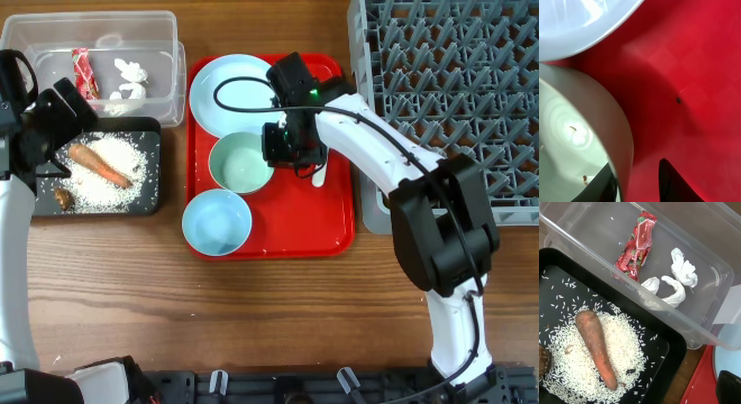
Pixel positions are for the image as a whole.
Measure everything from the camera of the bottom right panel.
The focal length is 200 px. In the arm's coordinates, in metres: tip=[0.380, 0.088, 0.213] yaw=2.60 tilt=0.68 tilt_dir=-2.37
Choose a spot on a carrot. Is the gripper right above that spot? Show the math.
Carrot: at (595, 347)
Where the gripper would land: (593, 360)
Offset right in the picture ≈ 0.001 m
Offset up in the picture ≈ 0.019 m
Picture right, in the arm's axes = (cos(yaw), sin(yaw)) = (cos(2.60), sin(2.60)) = (-0.857, 0.516)
Picture up, in the arm's axes = (-sin(yaw), cos(yaw)) = (-0.516, -0.857)
Move = offset right · picture right + offset up · picture up = 0.001 · (-0.857, 0.516) + 0.019 · (-0.516, -0.857) = (-0.011, -0.016) m
New position = tip + move = (0.380, 0.088) + (-0.011, -0.016) = (0.369, 0.072) m
Length of the move = √((-0.011)² + (-0.016)²) = 0.019 m
Lined up (within 0.02 m)? 0.019 < 0.02, so yes
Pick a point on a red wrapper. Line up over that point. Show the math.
Red wrapper: at (636, 244)
Where the gripper would land: (593, 360)
Offset right in the picture ≈ 0.065 m
Offset up in the picture ≈ 0.194 m
Picture right, in the arm's axes = (cos(yaw), sin(yaw)) = (cos(2.60), sin(2.60)) = (-0.857, 0.516)
Picture up, in the arm's axes = (-sin(yaw), cos(yaw)) = (-0.516, -0.857)
Move = offset right · picture right + offset up · picture up = 0.065 · (-0.857, 0.516) + 0.194 · (-0.516, -0.857) = (-0.156, -0.133) m
New position = tip + move = (0.380, 0.088) + (-0.156, -0.133) = (0.224, -0.045) m
Length of the move = √((-0.156)² + (-0.133)²) = 0.205 m
Lined up before moving (within 0.02 m)? 0.205 ≥ 0.02, so no
